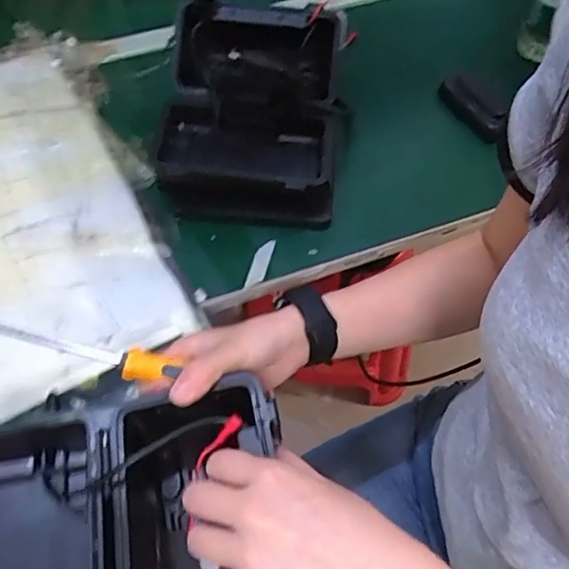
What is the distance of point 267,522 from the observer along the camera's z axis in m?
0.283

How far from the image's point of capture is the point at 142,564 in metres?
0.370

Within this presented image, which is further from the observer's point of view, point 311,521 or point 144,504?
point 144,504

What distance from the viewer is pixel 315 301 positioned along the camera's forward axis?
42.9cm

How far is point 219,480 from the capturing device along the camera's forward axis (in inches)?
12.51

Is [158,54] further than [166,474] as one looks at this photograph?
Yes

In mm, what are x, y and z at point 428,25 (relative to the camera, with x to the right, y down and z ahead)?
(197, -356, 737)

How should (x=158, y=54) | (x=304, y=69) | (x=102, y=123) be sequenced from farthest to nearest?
1. (x=158, y=54)
2. (x=102, y=123)
3. (x=304, y=69)

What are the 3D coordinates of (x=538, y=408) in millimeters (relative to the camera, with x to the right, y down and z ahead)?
(129, 63, 273)

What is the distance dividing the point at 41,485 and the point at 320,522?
0.187 meters

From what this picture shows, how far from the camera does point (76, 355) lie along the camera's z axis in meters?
0.458

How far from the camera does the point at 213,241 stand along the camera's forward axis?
548 millimetres

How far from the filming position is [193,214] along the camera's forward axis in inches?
21.47

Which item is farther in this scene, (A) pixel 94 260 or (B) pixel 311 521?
(A) pixel 94 260

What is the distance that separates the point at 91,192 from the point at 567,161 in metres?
0.443

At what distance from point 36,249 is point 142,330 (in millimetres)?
135

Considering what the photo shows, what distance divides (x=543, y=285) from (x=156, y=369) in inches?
10.13

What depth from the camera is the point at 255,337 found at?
39.6 cm

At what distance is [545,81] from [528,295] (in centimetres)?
12.0

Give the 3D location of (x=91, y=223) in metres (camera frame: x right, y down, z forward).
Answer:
(-0.188, -0.059, 0.529)

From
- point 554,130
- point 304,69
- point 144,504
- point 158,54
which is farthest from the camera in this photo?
point 158,54

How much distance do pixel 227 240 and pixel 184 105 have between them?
14.8cm

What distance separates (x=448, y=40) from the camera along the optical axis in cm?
73.5
